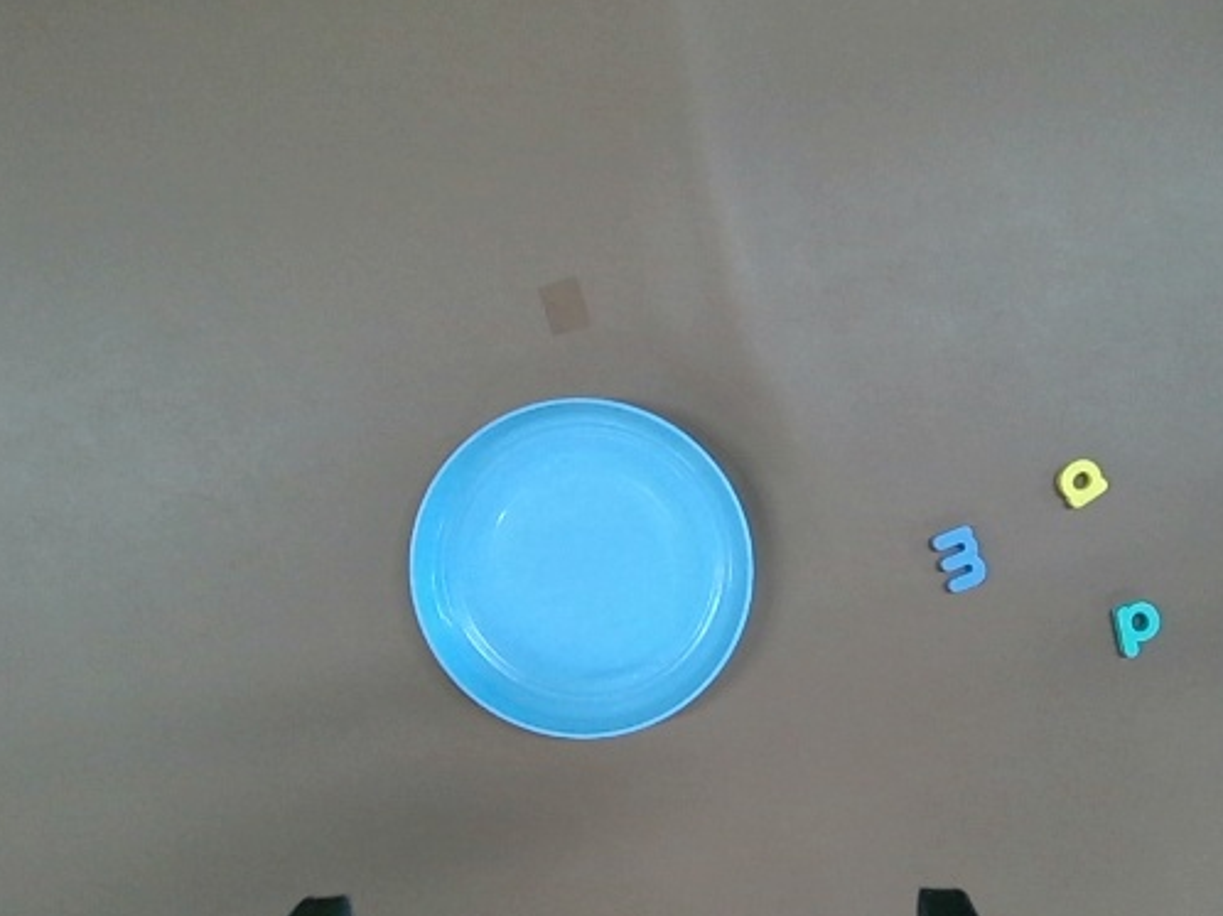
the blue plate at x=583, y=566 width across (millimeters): 200
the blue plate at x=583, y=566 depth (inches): 22.4
